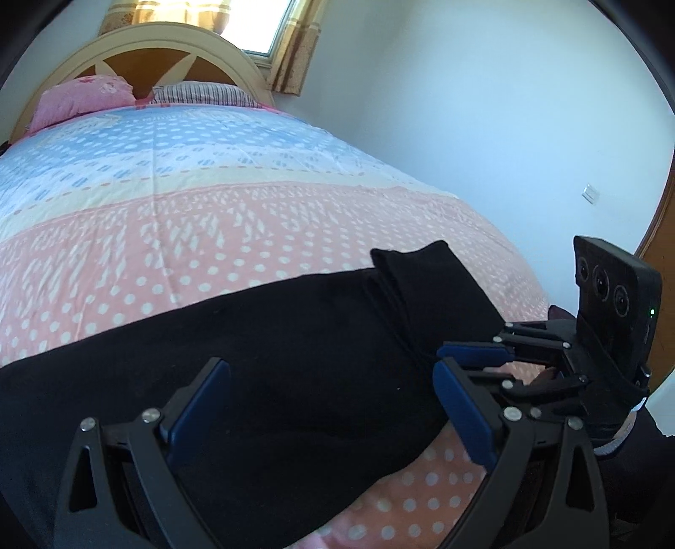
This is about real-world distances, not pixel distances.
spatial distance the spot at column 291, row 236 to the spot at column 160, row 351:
0.176 metres
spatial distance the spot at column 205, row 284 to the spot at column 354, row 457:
0.162 metres
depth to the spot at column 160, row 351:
0.124 metres
